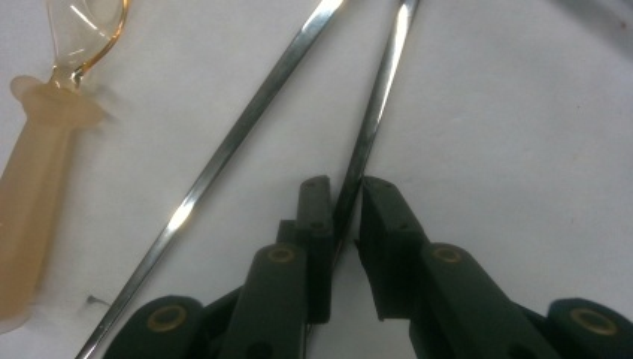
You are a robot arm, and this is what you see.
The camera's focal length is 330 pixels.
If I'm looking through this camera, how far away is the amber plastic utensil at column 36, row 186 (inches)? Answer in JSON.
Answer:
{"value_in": 3.9}
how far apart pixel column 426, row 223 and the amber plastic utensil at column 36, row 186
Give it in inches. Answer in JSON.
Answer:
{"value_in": 5.0}
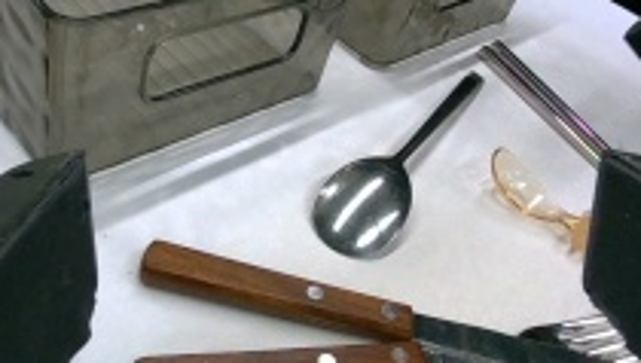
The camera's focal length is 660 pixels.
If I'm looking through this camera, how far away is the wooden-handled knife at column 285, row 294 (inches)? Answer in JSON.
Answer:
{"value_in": 9.2}
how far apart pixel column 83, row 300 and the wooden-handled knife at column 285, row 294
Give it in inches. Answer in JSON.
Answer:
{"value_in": 5.8}
